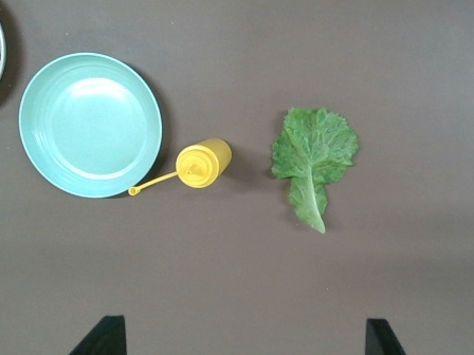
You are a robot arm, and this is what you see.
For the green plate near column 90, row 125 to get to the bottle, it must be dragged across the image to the right.
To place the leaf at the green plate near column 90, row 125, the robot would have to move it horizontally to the left in the image.
